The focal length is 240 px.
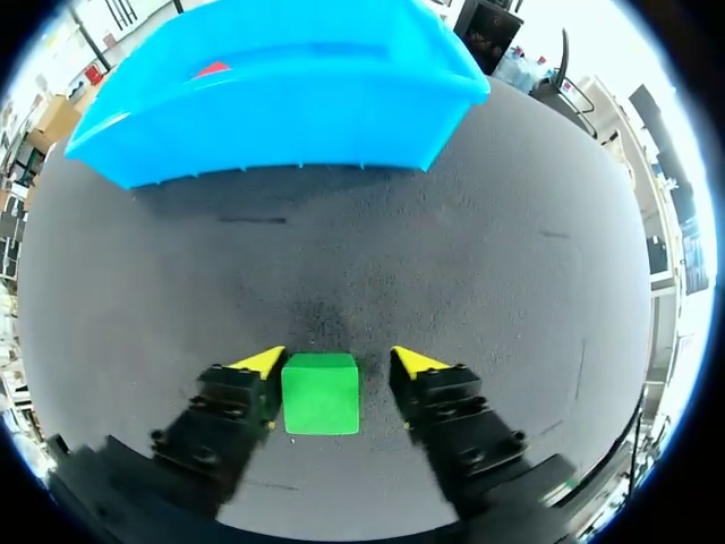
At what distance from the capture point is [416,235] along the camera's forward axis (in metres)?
0.118

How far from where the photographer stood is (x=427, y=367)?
0.083 meters

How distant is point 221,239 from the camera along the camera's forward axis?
0.112m

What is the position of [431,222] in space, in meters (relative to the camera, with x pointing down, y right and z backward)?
(-0.022, 0.043, -0.120)

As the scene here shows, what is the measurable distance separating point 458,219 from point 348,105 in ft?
0.272

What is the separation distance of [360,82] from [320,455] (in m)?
0.166

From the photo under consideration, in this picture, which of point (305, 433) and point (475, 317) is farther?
point (475, 317)

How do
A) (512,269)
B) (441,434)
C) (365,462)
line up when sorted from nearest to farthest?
(441,434) → (365,462) → (512,269)

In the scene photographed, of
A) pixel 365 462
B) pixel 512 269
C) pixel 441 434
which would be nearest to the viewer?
pixel 441 434

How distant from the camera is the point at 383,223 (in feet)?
0.388

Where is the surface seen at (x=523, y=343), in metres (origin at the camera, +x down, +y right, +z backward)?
(0.048, 0.106, -0.111)

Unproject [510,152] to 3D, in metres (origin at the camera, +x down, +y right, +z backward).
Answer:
(-0.084, 0.122, -0.136)

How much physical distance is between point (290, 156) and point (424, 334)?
11.3cm

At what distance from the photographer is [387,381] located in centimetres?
10.4

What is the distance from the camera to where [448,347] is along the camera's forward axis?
0.109 m

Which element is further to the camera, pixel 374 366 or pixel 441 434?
pixel 374 366

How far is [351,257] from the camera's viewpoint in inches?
4.50

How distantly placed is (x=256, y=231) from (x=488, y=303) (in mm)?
129

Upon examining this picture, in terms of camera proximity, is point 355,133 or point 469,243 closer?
point 355,133

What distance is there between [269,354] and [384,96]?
0.361ft

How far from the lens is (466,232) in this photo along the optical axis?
120 millimetres

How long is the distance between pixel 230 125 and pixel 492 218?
14.7cm

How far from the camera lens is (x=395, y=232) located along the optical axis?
118mm
